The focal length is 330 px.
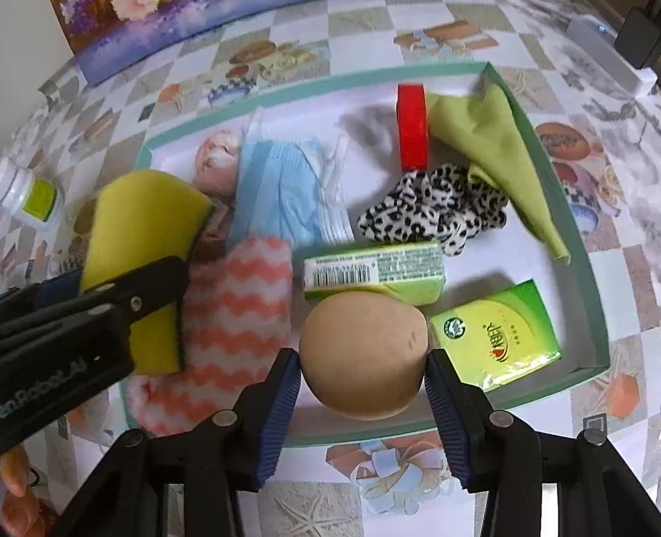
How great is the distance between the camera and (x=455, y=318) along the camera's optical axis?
15.1cm

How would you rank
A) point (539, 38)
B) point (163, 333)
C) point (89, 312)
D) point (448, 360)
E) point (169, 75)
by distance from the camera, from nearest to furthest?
point (89, 312) → point (448, 360) → point (163, 333) → point (539, 38) → point (169, 75)

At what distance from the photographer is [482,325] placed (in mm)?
147

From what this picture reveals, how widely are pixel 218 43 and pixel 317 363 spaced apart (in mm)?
386

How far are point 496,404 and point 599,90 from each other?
0.30m

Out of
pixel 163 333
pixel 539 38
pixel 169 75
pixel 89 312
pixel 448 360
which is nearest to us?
pixel 89 312

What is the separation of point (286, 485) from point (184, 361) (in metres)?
0.10

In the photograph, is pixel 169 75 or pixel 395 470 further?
pixel 169 75

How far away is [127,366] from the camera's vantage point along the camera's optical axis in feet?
0.24

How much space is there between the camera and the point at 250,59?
0.926 ft

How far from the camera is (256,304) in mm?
142

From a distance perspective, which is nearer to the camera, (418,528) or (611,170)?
(418,528)

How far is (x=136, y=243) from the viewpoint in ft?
0.42

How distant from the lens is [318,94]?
0.22m

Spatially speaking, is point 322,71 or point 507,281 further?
point 322,71

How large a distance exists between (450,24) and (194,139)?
27.2 centimetres

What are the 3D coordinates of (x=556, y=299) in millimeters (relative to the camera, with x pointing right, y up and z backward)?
(135, -19, -162)

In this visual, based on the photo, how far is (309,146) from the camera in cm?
19.6

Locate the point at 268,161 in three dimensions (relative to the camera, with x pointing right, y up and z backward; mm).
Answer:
(-36, 61, -178)

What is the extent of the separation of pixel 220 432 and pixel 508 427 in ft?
0.23

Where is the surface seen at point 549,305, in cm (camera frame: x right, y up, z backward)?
(12.9, -2.2, -16.3)

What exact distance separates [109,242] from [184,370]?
0.228 ft

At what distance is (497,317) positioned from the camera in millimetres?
146
